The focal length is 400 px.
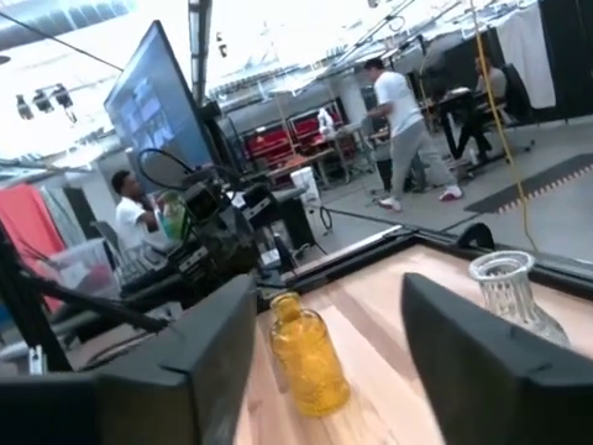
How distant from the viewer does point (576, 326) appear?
1.361 feet

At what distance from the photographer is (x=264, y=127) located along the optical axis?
582.3 centimetres

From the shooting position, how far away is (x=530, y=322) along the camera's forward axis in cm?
30.7

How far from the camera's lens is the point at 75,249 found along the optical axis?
3.705 ft

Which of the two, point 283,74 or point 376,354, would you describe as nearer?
point 376,354

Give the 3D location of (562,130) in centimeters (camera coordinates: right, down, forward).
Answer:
(365.0, -126.2, 545.6)

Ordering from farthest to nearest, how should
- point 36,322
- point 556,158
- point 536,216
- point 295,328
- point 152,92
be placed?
point 556,158 > point 536,216 > point 152,92 > point 36,322 > point 295,328

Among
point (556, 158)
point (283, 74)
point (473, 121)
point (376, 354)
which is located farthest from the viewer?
point (283, 74)

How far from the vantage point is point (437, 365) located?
8.3 centimetres

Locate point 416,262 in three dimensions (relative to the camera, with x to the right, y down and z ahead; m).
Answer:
(0.221, 0.074, 0.732)

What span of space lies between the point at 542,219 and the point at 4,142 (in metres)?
5.859

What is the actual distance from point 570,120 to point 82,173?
6792 mm

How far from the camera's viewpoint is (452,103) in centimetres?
476.5

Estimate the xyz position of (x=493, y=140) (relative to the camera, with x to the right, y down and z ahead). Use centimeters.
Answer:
(270.9, -112.9, 548.3)

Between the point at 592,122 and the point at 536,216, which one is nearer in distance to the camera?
the point at 536,216

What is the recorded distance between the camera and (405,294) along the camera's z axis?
0.103m

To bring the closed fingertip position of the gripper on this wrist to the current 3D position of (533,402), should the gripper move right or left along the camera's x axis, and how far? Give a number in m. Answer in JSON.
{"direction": "right", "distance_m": 0.024}

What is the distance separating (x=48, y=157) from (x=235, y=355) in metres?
5.942

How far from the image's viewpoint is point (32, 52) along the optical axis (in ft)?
14.620

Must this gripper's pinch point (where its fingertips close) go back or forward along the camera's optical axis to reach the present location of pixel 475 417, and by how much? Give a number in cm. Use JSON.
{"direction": "back", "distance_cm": 3.9}

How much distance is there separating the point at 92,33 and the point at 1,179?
235.7 centimetres

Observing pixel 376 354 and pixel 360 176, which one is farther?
pixel 360 176

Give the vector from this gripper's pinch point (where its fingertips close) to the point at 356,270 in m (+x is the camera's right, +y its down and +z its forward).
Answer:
(0.112, 0.077, 0.697)

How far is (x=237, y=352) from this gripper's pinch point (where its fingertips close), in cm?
3.6

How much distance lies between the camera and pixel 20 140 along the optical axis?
4.891m

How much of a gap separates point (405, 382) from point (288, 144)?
565.1 centimetres

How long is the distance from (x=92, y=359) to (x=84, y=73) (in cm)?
519.3
